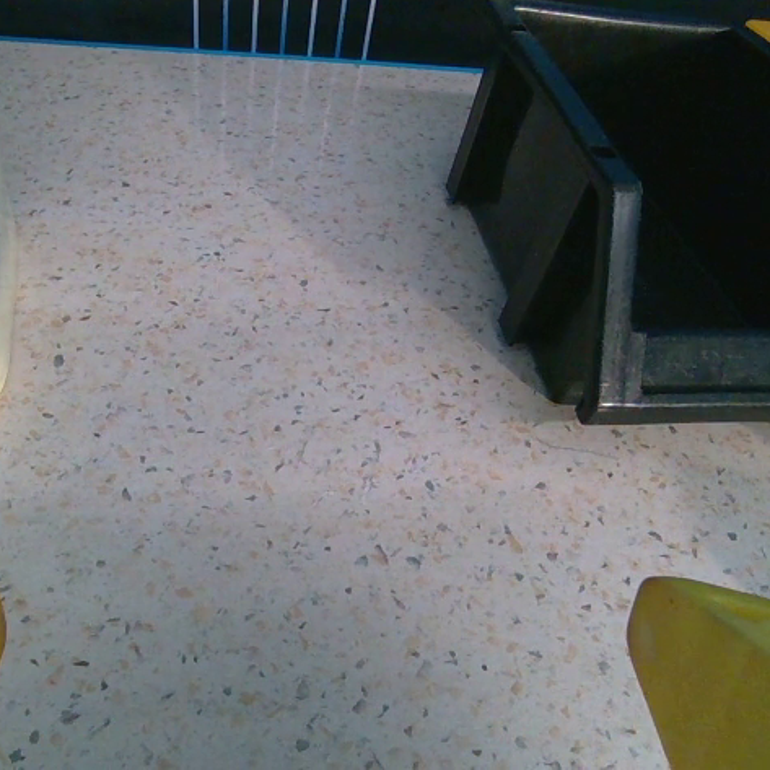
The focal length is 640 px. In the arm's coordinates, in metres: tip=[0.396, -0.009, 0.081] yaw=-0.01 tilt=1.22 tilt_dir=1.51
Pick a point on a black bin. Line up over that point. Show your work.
Black bin: at (712, 288)
Where the gripper would land: (273, 735)
Error right in the image ≈ 0.180 m
Error up in the image ≈ 0.177 m
Image right, in the arm's axes = (cos(yaw), sin(yaw)) = (cos(-0.01), sin(-0.01)) = (1.000, -0.010)
Image up, in the arm's axes = (-sin(yaw), cos(yaw)) = (0.010, 1.000)
Move = error right · image right + error up · image up = 0.180 · (1.000, -0.010) + 0.177 · (0.010, 1.000) = (0.182, 0.175) m
New position = tip + move = (0.396, -0.009) + (0.182, 0.175) = (0.578, 0.166) m
Distance to move = √(0.182² + 0.175²) = 0.252 m
Already lined up (within 0.02 m)? 0.252 ≥ 0.02, so no
